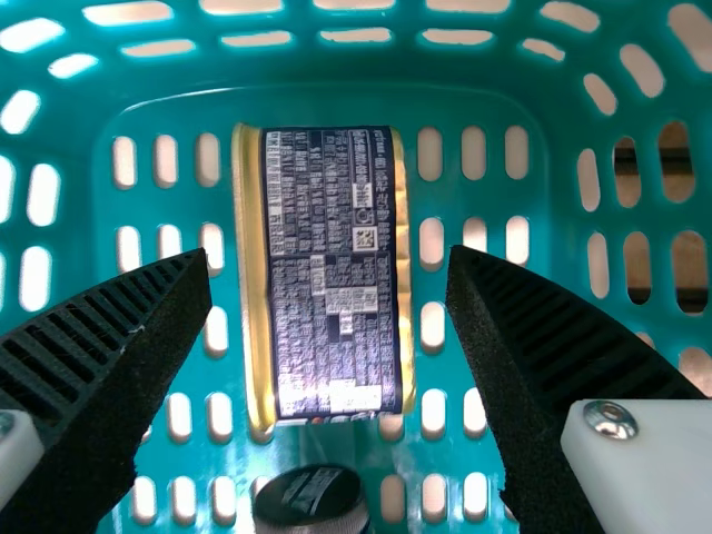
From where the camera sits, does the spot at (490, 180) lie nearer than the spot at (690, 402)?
No
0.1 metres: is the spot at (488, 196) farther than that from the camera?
Yes
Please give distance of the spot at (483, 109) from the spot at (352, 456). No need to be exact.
Approx. 0.16 metres
